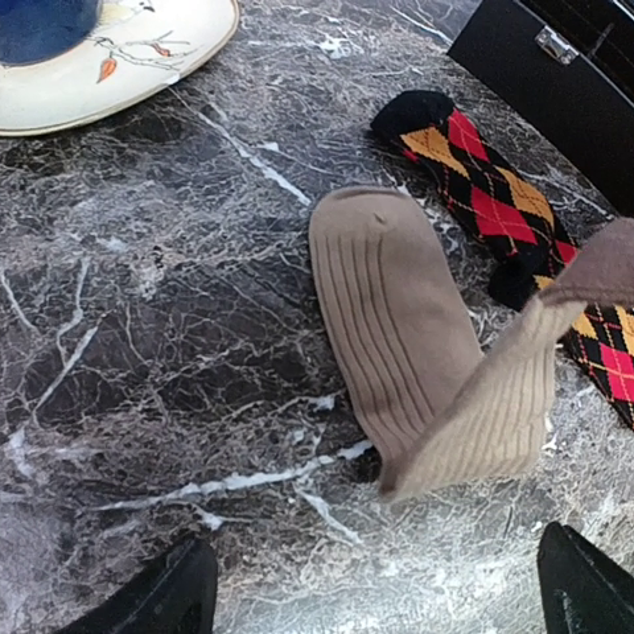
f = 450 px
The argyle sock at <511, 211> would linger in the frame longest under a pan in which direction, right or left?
right
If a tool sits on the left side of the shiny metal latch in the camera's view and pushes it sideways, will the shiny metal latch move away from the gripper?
yes
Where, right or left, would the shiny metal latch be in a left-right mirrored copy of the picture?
left
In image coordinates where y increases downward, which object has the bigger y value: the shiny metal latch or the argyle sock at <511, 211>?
the argyle sock
